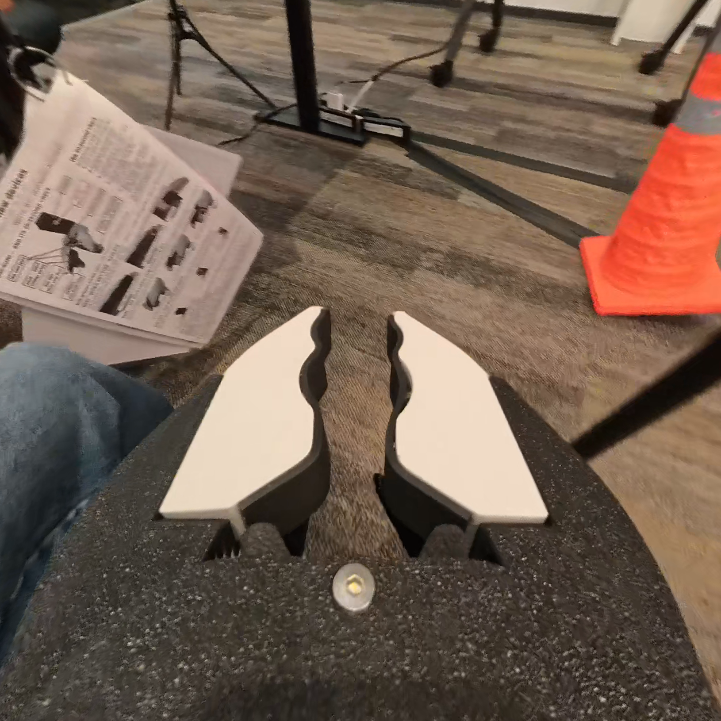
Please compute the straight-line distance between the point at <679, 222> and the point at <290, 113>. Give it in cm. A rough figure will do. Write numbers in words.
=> One hundred forty-six centimetres
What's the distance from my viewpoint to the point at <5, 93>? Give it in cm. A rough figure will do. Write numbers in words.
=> Fifty-five centimetres
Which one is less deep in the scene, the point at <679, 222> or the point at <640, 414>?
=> The point at <640, 414>
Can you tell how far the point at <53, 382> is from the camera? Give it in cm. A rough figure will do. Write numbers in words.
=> Twenty-nine centimetres
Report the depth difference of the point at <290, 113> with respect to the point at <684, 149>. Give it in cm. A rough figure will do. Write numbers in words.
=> Eighty-two centimetres
